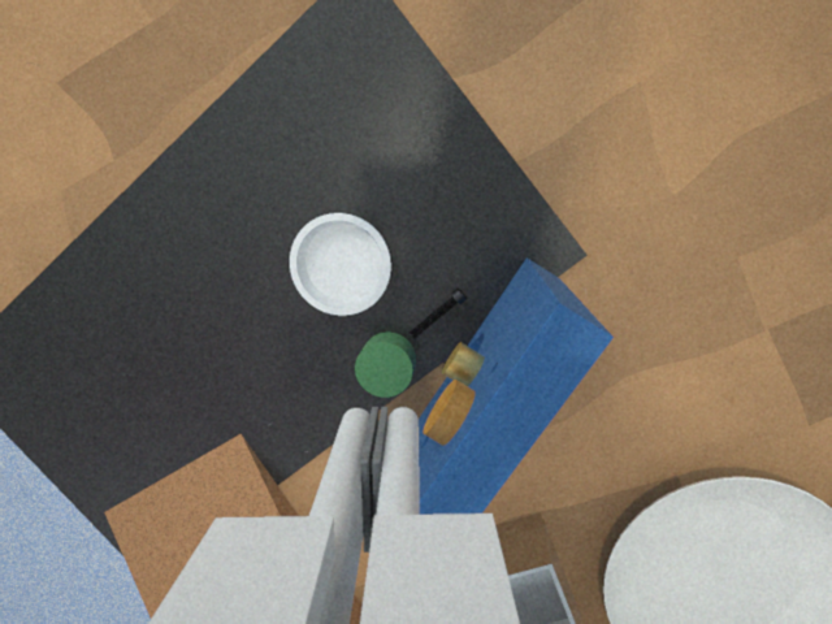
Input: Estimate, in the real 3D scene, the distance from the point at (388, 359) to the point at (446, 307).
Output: 47 millimeters
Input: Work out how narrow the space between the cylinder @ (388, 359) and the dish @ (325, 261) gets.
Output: 19 millimeters
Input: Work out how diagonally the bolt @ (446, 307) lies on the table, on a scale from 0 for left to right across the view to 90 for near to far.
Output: 41°
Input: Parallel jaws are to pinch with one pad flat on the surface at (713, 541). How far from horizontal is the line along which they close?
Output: 90°
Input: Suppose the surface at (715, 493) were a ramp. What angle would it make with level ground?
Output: 25°
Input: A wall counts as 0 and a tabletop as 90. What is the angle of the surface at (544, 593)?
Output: 90°
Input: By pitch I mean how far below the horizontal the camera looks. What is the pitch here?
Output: 76°
